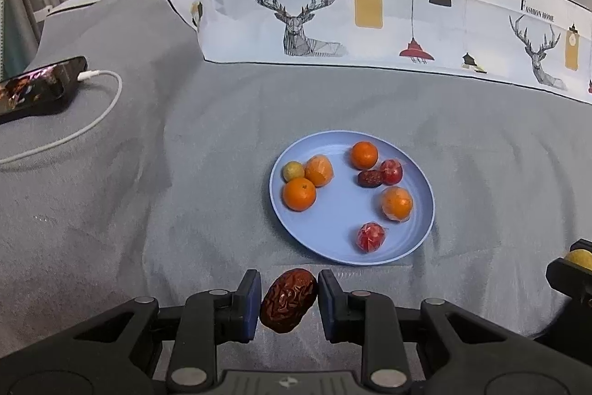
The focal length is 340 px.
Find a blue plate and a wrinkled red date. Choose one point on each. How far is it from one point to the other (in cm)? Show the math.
Blue plate: pixel (327, 227), depth ≈ 38.3 cm
Wrinkled red date: pixel (292, 295), depth ≈ 13.1 cm
Gap across the image ≈ 4.1 cm
Depth gap = 38.3 - 13.1 = 25.2 cm
Straight-line distance = √(gap across the image² + depth gap²) = √(4.1² + 25.2²) = 25.5 cm
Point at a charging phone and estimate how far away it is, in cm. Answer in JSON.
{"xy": [43, 91], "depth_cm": 25.0}
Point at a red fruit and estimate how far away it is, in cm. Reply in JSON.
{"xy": [370, 237], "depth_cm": 35.2}
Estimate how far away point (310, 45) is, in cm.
62.0
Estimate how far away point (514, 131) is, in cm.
51.9
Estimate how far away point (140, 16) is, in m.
0.39
